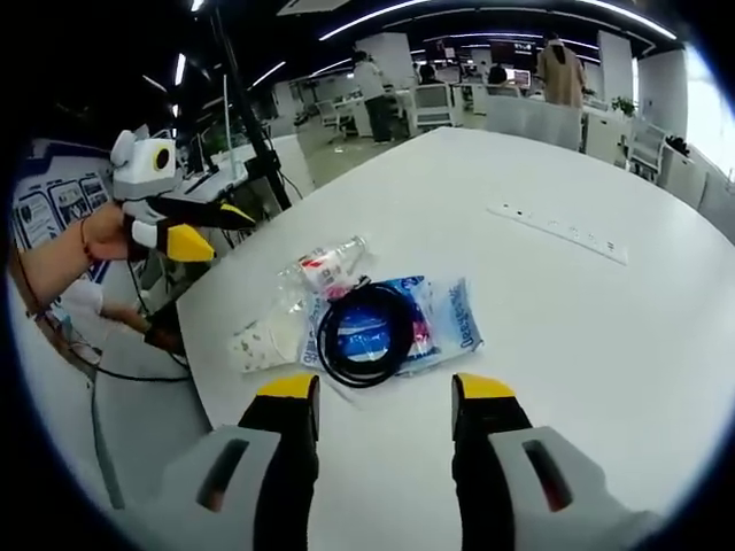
Input: How distant is the point at (318, 230) from the power strip seen at (559, 233)? Answer in cm. A rough figure will do. Answer in JSON.
Output: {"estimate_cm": 47}
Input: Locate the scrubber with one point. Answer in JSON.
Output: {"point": null}
